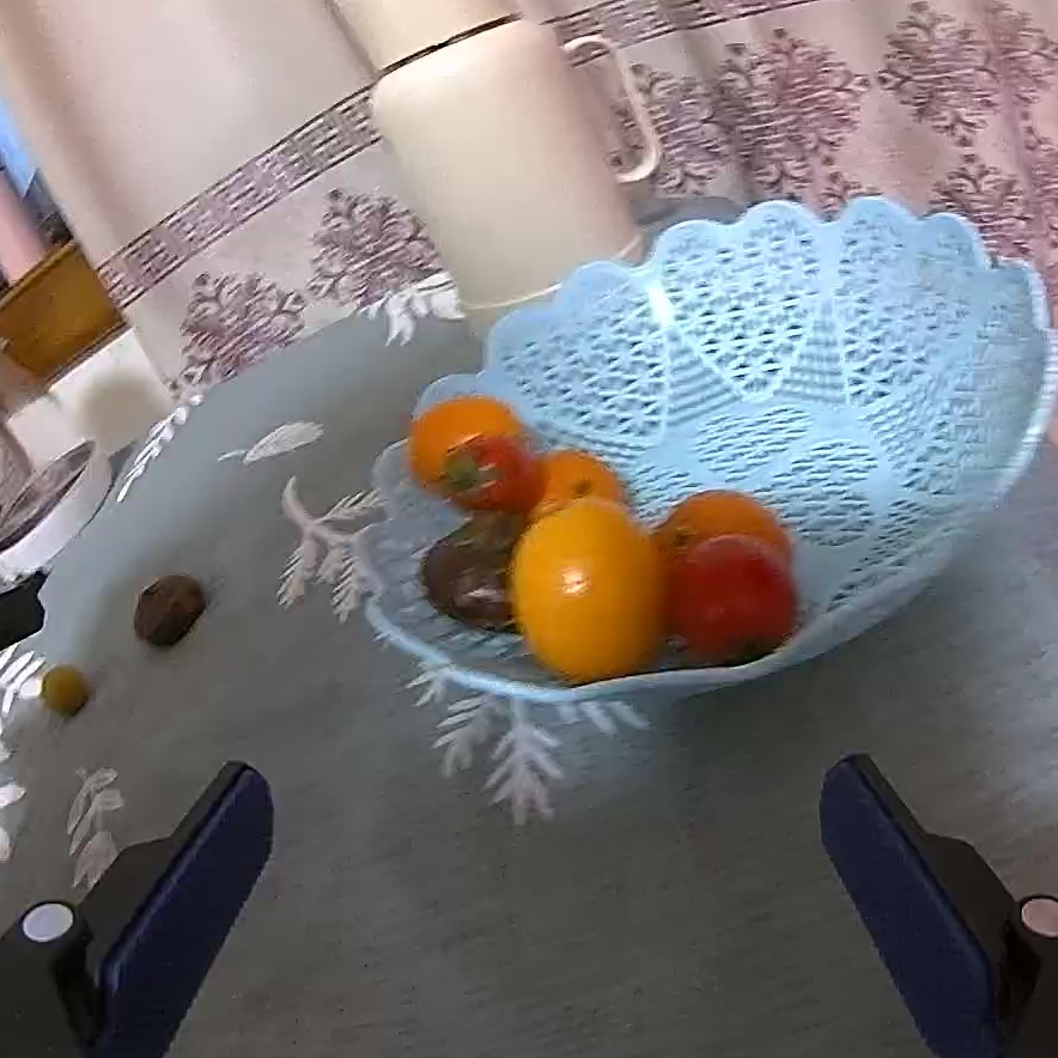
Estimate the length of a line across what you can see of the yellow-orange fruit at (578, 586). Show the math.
Real span ≈ 3.7 cm
Edges: (509, 584), (667, 589)
Span in the image = √((667 - 509)² + (589 - 584)²) = 158 px
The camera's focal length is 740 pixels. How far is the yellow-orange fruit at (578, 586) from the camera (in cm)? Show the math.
Distance = focal length × real span / span in the image = 740 × 3.7 / 158 = 17.3 cm
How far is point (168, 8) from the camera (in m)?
0.45
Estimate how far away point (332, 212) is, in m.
0.60
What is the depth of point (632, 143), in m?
0.55
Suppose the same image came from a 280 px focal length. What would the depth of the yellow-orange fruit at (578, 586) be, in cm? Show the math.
Distance = focal length × real span / span in the image = 280 × 3.7 / 158 = 6.6 cm
